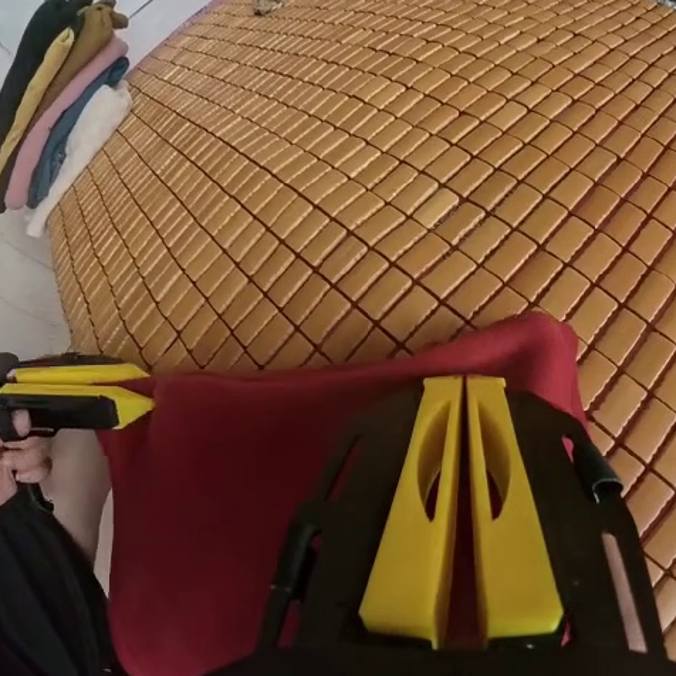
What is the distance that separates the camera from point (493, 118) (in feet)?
1.002

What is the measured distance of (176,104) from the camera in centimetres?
55.6

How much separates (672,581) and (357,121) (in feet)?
1.454

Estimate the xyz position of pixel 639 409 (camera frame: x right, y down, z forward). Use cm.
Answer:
(17.1, 3.9, 18.0)

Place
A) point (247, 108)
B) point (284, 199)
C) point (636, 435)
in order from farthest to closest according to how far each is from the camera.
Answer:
point (247, 108), point (284, 199), point (636, 435)

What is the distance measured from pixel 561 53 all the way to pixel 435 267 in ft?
0.972

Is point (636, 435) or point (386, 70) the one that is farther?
point (386, 70)

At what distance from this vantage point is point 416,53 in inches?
14.96

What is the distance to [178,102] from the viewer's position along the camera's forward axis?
1.830 ft

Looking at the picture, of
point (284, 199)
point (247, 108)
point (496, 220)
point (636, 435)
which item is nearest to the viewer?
point (636, 435)

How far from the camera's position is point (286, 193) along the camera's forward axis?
1.159ft

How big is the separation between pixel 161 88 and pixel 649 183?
2.476 feet

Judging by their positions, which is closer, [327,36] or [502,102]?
[502,102]

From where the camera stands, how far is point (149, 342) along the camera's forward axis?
0.356 metres

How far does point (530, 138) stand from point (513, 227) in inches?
3.87

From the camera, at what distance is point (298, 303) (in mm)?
301

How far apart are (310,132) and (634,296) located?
0.333 metres

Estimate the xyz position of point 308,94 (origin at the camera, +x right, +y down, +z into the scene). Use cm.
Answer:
(-4.8, -27.3, 41.8)

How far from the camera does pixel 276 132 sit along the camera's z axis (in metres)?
0.407

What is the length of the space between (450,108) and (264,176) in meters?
0.184

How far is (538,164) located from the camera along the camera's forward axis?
0.272 meters

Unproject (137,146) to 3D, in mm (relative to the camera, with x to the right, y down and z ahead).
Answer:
(-318, -284, 553)

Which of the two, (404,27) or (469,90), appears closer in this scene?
(469,90)
